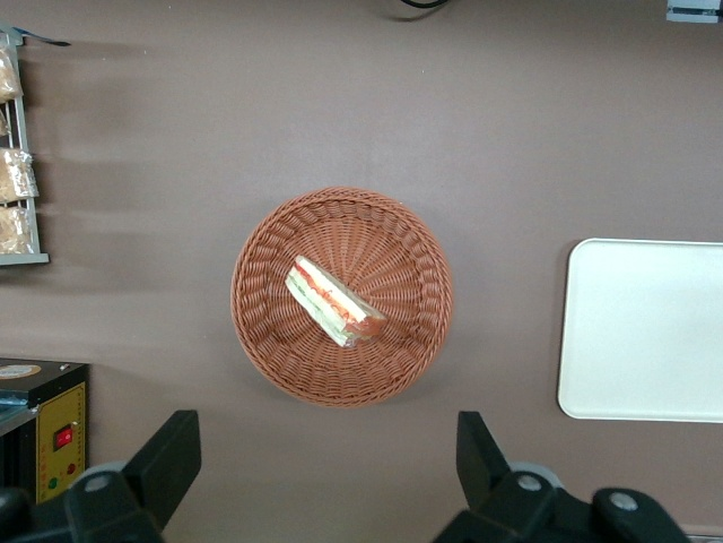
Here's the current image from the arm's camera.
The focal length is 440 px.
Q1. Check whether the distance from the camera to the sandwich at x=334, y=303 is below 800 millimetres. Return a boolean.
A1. true

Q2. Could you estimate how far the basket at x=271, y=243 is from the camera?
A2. 59.8 centimetres

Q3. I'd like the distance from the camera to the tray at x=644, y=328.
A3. 63.8 centimetres

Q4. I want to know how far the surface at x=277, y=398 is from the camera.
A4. 65.0 centimetres

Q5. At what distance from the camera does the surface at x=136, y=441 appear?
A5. 65.5 centimetres

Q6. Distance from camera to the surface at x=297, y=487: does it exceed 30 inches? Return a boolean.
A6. false

